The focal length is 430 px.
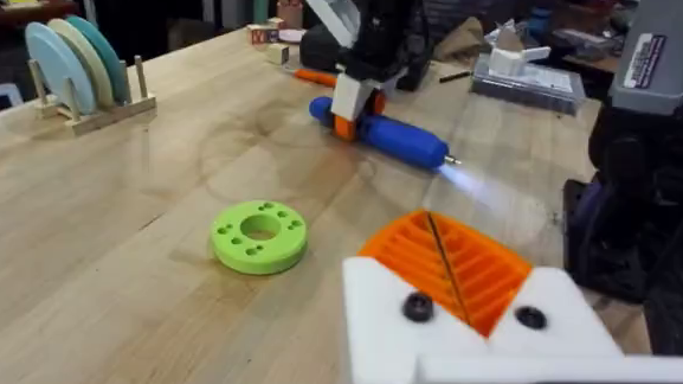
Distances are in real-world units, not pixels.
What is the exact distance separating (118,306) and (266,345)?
0.397 ft

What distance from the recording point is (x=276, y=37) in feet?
3.065

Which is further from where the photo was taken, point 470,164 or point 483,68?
point 483,68

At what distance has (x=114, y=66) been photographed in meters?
0.533

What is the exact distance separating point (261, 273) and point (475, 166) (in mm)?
347

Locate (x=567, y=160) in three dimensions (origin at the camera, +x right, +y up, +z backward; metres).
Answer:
(0.326, 0.045, -0.637)

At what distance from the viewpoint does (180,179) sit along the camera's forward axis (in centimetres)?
47.6

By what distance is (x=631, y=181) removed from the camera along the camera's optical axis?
1.251 ft

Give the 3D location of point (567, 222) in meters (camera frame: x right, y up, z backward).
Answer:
(0.252, -0.034, -0.491)

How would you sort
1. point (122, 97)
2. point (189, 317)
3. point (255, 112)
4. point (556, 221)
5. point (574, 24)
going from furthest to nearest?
point (574, 24), point (255, 112), point (122, 97), point (556, 221), point (189, 317)

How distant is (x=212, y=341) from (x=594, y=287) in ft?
1.144

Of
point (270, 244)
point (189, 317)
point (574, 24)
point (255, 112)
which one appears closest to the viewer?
point (189, 317)

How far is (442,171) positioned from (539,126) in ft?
0.877

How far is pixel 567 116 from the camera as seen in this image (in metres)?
0.779

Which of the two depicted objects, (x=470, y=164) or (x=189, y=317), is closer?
(x=189, y=317)

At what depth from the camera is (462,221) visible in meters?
0.481

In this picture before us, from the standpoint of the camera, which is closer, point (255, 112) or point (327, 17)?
point (327, 17)

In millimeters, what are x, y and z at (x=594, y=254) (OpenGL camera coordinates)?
(247, -61, -430)

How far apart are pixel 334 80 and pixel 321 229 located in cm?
39.2

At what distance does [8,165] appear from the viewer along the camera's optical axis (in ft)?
1.506

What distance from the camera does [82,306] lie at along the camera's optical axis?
1.063 feet

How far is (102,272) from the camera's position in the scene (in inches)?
13.98

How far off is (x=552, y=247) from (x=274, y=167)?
0.322m
